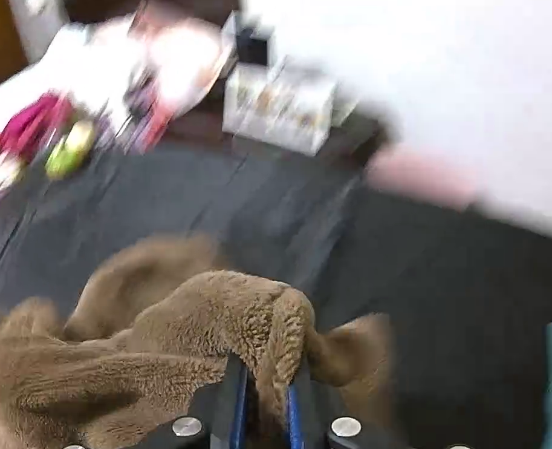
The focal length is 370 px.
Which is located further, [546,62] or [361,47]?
[361,47]

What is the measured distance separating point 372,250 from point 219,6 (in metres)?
1.088

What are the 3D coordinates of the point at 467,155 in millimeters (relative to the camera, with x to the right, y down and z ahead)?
(489, -186, 863)

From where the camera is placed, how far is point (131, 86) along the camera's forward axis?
51.13 inches

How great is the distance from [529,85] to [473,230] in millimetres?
513

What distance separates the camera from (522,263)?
0.363 metres

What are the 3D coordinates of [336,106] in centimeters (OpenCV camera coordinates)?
(16.6, -32.5, 98.9)

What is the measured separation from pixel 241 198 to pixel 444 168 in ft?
2.205

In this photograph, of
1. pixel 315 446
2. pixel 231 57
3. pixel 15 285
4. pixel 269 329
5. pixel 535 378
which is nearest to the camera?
pixel 315 446

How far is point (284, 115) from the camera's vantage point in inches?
33.98

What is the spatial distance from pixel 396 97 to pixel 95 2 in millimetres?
1698

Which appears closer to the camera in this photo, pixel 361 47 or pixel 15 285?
pixel 15 285

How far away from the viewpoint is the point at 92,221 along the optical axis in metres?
0.473

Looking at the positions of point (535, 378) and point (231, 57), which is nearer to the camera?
point (535, 378)

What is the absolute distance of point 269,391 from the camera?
0.098 meters

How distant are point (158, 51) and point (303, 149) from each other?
0.774 m

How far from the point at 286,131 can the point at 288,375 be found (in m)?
0.821

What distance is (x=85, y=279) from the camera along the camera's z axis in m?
0.399

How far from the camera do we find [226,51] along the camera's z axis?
1.051 m

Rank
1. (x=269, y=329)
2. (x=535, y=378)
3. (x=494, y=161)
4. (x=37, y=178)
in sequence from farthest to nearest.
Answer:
1. (x=494, y=161)
2. (x=37, y=178)
3. (x=535, y=378)
4. (x=269, y=329)

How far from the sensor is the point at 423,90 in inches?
33.52

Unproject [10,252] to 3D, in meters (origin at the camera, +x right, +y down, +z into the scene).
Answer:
(-0.388, 0.031, 0.448)

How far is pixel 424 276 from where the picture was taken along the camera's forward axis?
366mm
